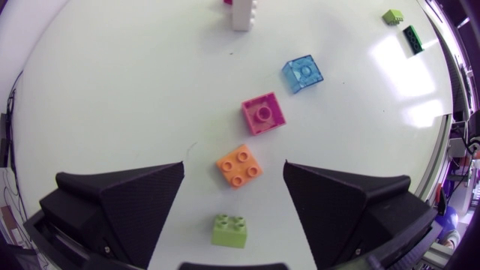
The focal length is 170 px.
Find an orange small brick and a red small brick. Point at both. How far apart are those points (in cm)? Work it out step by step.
Orange small brick: pixel (239, 165), depth ~ 15.2 cm
Red small brick: pixel (263, 113), depth ~ 15.3 cm
Offset in the image plane ~ 5.2 cm
Depth offset = 15.3 - 15.2 = 0.1 cm
Distance = sqrt(offset in the image plane**2 + depth offset**2) = sqrt(5.2**2 + 0.1**2) = 5.2 cm
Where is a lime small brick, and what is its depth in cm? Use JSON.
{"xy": [230, 229], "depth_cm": 13.2}
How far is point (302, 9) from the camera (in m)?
0.18
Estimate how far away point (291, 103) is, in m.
0.17
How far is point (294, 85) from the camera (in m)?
0.16
